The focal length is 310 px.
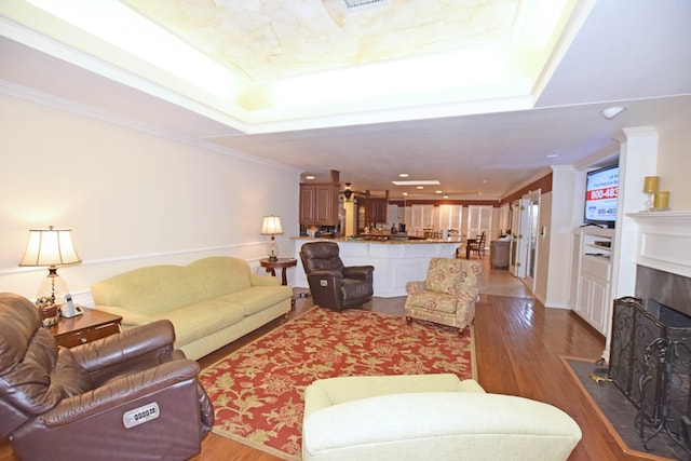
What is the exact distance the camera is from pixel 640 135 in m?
3.07

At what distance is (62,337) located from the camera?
86.8 inches

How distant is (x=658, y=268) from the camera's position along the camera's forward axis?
2.79m

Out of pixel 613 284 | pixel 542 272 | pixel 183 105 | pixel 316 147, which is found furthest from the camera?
pixel 542 272

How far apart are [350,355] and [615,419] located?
2.16 metres

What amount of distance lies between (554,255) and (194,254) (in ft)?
18.3

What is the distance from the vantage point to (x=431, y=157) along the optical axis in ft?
15.7

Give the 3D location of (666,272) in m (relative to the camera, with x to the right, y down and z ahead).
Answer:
(2.79, 0.37, 2.73)

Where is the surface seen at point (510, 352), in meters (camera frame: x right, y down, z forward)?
(1.79, 1.33, 3.42)

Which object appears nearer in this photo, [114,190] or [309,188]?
[114,190]

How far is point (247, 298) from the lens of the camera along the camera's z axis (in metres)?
3.72

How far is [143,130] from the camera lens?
3.38 meters

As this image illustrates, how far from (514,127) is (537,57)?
69 cm

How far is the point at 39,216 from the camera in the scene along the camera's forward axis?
2.62m

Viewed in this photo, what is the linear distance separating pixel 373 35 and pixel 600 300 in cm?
414

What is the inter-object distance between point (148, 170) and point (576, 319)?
6039 mm

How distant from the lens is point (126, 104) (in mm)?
2748

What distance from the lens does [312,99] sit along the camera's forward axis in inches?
133

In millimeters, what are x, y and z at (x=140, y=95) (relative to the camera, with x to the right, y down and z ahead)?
(-1658, -1094, 2547)

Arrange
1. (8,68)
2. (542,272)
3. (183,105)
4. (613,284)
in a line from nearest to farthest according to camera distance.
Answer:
1. (8,68)
2. (183,105)
3. (613,284)
4. (542,272)

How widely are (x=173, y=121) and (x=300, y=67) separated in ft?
4.66

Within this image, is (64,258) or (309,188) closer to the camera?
(64,258)

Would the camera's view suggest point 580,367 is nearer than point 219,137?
Yes
